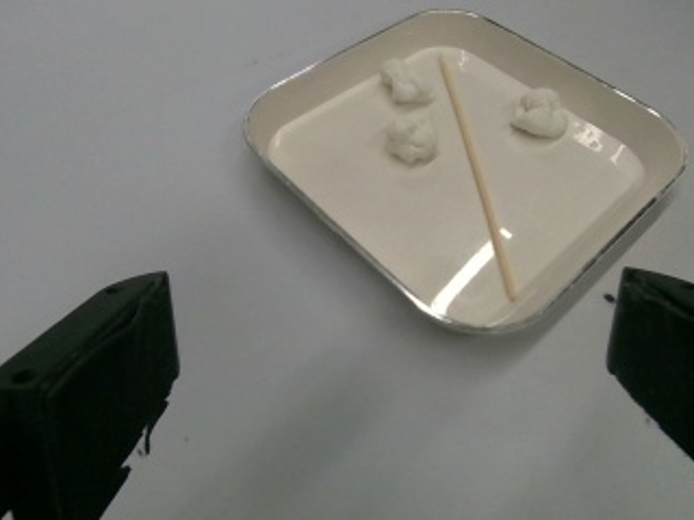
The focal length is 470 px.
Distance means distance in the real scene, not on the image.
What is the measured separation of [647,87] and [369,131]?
154 millimetres

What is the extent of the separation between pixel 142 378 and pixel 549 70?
237 millimetres

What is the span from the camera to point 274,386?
159 millimetres

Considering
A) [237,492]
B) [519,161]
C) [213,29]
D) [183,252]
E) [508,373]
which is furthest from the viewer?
[213,29]

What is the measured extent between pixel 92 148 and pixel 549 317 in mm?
213

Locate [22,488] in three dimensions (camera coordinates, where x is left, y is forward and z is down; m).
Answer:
(0.041, 0.058, 0.029)

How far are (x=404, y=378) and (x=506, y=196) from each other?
95 millimetres

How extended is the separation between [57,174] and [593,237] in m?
0.234

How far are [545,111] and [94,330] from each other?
0.689 feet

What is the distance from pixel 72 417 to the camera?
0.061m

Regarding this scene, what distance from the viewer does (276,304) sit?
0.176 meters

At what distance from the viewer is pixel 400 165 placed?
213 millimetres

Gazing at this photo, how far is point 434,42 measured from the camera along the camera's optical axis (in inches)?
10.22

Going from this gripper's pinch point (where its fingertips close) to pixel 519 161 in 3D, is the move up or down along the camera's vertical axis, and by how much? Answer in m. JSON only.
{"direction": "up", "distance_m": 0.053}

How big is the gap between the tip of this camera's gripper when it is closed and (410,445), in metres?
0.064

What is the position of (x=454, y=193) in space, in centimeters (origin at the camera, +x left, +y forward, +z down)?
(-4.6, 20.4, -2.9)

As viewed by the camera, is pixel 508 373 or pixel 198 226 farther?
pixel 198 226

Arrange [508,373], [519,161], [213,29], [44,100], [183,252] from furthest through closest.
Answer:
[213,29] > [44,100] > [519,161] > [183,252] > [508,373]

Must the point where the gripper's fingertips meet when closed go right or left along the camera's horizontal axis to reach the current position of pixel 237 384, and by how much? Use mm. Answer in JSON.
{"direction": "left", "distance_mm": 46}

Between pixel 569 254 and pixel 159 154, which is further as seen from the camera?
pixel 159 154

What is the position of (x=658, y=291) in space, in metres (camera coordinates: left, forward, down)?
(-0.053, 0.080, 0.005)

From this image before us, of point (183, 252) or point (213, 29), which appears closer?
point (183, 252)

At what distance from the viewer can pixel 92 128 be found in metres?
0.226

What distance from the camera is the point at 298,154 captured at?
0.708 feet

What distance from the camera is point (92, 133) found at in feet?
0.736

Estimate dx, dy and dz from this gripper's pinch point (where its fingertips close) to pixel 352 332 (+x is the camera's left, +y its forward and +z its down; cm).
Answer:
(0.7, 5.7, 1.9)

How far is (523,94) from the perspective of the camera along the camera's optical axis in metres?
0.241
